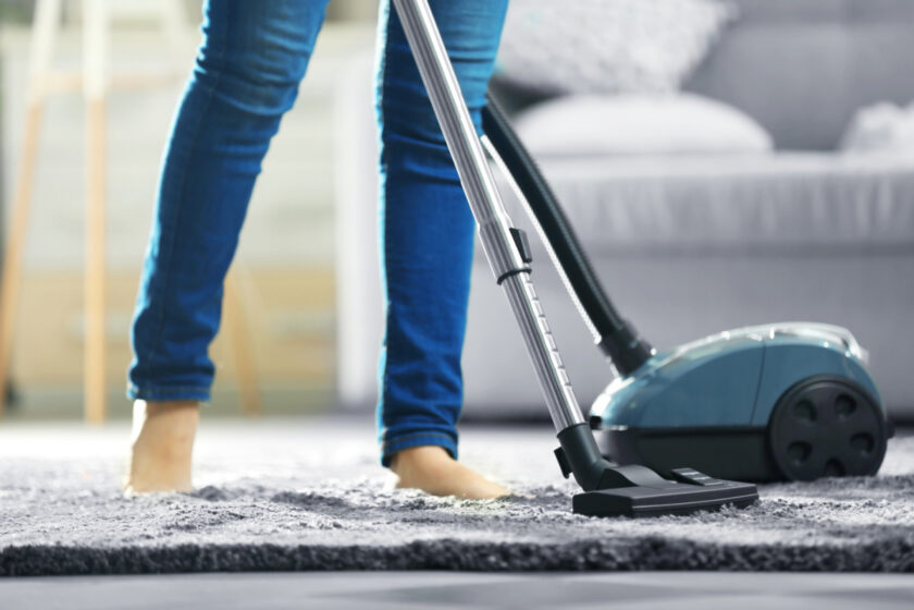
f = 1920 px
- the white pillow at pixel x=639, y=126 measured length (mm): 536
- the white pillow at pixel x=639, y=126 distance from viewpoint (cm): 403
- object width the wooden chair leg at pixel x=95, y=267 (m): 0.04
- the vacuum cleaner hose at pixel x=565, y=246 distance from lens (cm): 256
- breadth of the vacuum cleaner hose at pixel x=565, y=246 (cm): 4
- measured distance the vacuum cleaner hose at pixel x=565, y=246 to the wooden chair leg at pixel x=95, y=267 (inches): 76
